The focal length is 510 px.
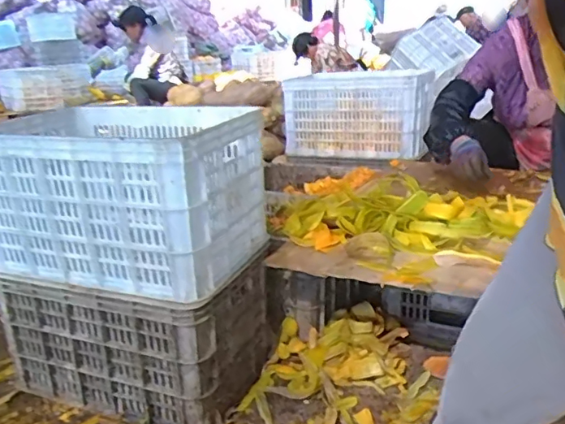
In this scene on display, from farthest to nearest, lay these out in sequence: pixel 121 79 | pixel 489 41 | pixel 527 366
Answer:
pixel 121 79 → pixel 489 41 → pixel 527 366

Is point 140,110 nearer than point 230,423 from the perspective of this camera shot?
No

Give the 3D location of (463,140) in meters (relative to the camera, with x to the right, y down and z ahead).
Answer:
(0.447, -0.175, 1.289)

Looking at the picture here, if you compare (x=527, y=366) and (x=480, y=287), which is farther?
(x=480, y=287)

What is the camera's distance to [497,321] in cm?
51.2

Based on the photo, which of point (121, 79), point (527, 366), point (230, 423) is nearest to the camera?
point (527, 366)

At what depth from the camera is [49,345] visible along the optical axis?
2.956 ft

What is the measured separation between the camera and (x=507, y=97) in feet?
4.686

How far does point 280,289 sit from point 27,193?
57.8 centimetres

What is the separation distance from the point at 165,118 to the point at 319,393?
2.067 feet

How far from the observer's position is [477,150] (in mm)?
1229

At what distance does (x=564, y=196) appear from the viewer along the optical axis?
0.961ft

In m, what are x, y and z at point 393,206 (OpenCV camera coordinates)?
(0.232, -0.011, 1.084)

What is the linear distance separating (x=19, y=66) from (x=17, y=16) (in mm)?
235

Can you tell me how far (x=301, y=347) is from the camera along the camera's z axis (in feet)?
3.762

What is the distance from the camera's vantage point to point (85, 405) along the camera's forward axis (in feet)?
3.053

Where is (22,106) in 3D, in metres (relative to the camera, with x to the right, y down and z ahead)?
(-1.095, -0.446, 2.116)

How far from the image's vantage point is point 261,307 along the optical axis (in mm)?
1056

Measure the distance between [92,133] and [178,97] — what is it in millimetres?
1446

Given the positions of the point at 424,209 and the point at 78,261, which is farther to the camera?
the point at 424,209

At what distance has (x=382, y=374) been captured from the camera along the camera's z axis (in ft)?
3.484

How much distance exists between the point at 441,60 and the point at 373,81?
58.6 centimetres

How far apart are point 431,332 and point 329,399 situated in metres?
0.355
